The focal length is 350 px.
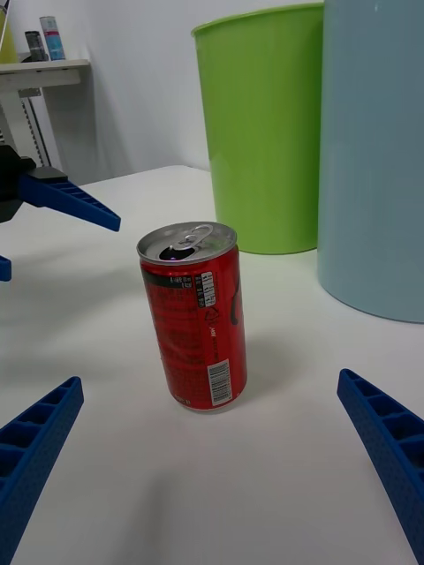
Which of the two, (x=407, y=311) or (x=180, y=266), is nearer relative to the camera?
(x=180, y=266)

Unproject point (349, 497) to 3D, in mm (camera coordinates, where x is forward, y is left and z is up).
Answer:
(159, -65, -98)

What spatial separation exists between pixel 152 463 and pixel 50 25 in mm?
1518

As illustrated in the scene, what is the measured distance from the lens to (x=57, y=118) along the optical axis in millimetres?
1887

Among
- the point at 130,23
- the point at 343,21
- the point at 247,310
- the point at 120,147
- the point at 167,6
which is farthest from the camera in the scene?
the point at 120,147

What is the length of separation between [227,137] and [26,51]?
5.269ft

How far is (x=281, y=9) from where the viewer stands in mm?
272

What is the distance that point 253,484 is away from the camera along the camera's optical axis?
0.169 meters

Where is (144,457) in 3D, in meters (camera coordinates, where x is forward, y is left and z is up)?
(0.188, 0.035, -0.094)

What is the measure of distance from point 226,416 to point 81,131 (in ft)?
5.631

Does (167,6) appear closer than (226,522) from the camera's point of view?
No

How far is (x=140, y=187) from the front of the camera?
0.741 meters

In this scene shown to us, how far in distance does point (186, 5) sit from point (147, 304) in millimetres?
680

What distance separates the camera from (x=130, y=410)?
21.8 centimetres

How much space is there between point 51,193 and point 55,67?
4.094 feet

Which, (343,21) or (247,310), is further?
(247,310)

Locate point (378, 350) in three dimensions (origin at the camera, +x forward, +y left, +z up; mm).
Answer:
(240, -118, -46)

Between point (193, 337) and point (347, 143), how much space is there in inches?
6.76

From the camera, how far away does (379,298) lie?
264 millimetres

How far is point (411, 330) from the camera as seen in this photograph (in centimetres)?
25.5

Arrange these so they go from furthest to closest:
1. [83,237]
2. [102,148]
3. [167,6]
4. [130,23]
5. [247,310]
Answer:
[102,148], [130,23], [167,6], [83,237], [247,310]

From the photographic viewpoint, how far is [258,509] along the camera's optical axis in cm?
15.8

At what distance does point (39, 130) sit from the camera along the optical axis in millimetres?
2314
